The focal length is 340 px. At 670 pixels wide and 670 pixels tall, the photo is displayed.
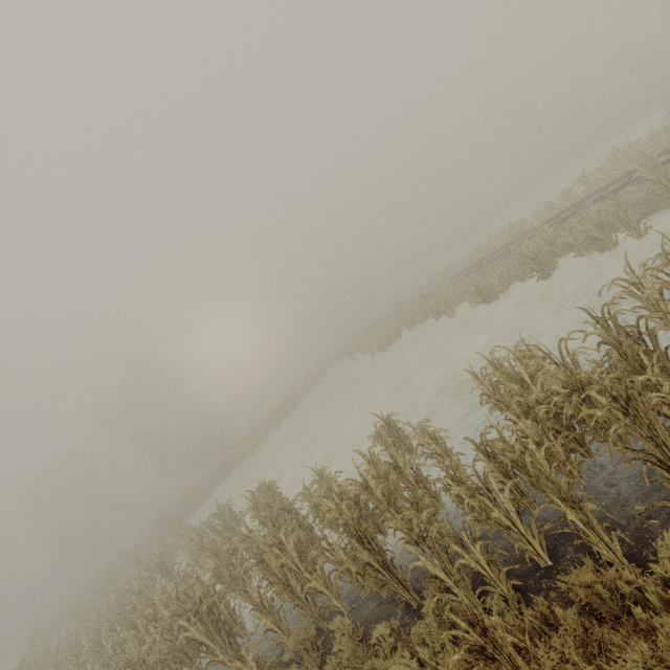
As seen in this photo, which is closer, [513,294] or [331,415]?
[513,294]

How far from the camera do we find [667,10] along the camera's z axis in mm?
22188

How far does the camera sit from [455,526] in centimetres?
641

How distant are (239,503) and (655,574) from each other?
2189 centimetres

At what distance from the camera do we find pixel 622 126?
3109 cm

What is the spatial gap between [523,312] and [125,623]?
699 inches

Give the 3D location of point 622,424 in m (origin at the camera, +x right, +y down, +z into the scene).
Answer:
(3.32, 1.03, 3.87)

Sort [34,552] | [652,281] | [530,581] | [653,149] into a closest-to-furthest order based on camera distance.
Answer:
[530,581]
[652,281]
[653,149]
[34,552]

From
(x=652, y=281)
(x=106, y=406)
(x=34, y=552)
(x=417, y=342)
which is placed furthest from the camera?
(x=34, y=552)

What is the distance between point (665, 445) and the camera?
12.9 ft

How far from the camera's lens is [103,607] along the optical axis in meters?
17.4

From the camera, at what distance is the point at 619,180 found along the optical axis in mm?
14727

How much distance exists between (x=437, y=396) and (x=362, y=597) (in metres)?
7.53

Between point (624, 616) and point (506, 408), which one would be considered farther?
point (506, 408)

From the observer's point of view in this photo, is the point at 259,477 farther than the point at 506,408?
Yes

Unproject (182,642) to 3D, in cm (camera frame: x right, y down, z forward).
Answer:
(-392, 791, 862)

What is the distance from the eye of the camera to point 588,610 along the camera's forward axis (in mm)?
3818

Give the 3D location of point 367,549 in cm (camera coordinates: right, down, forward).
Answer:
(55, 355, 556)

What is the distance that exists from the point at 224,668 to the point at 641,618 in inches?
355

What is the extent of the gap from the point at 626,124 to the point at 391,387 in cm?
3297
